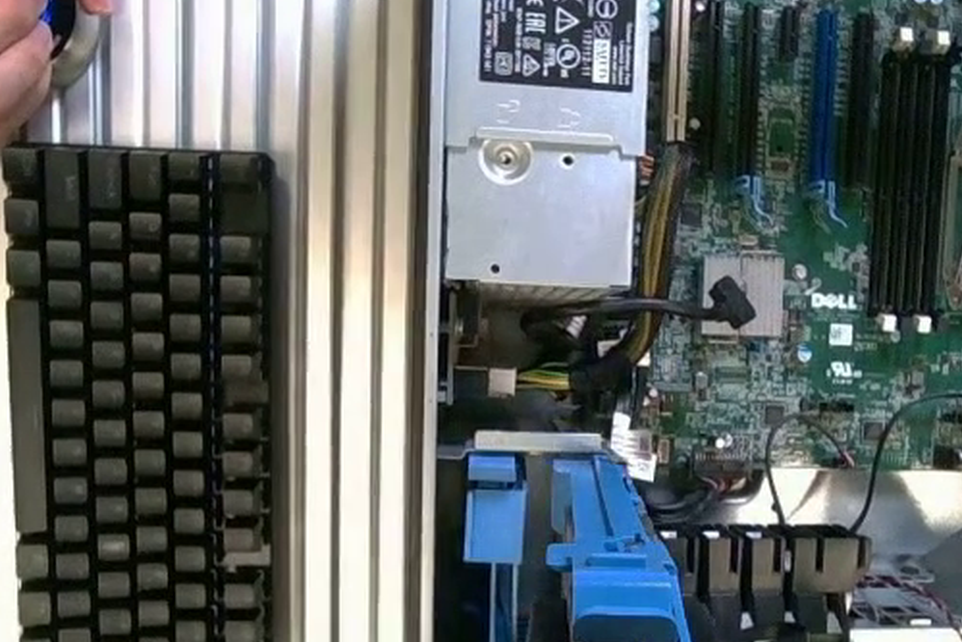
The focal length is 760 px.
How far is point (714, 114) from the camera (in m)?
0.39
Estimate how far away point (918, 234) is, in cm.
41.6
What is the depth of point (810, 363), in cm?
42.0
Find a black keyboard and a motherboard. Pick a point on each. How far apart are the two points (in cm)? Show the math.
Black keyboard: pixel (139, 257), depth ~ 36.2 cm
Motherboard: pixel (889, 105), depth ~ 40.8 cm
Gap across the image ~ 39.2 cm
Depth gap = 40.8 - 36.2 = 4.6 cm
Straight-line distance = sqrt(gap across the image**2 + depth gap**2) = sqrt(39.2**2 + 4.6**2) = 39.5 cm
